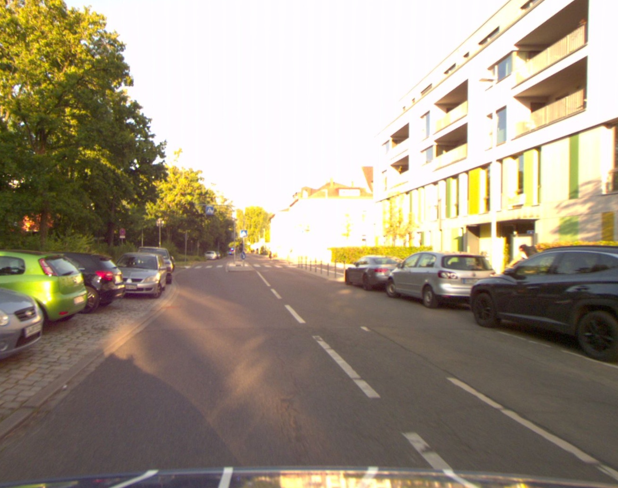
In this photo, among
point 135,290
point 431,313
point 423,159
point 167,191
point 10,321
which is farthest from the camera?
point 167,191

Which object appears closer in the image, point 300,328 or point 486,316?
point 300,328

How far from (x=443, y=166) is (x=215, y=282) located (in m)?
20.9

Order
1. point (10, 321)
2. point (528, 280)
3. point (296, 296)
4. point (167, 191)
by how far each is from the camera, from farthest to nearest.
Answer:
point (167, 191), point (296, 296), point (528, 280), point (10, 321)

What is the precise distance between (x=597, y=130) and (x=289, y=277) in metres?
14.6

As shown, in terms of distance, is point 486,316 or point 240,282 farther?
point 240,282

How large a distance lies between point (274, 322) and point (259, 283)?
9.29 m

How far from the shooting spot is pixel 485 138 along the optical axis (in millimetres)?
28915

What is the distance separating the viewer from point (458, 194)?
109 feet

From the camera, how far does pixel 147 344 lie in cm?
728

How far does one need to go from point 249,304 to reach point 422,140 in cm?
2931

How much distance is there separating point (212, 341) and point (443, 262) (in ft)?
22.9

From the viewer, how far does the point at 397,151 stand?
4266 centimetres

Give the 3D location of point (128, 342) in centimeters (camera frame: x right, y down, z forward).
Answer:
(-347, 188, 762)

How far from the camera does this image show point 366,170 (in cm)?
7420

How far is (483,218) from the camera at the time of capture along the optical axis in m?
29.2

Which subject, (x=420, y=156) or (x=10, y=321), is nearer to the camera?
(x=10, y=321)

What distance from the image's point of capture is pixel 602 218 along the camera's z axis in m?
20.7

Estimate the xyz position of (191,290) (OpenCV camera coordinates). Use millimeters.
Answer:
(-5003, 1942, 17209)

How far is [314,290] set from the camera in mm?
15737

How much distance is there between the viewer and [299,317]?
32.1ft

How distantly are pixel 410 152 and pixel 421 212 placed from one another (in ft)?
18.8

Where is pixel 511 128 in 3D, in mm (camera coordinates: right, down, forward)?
(10742, -6355, 26418)
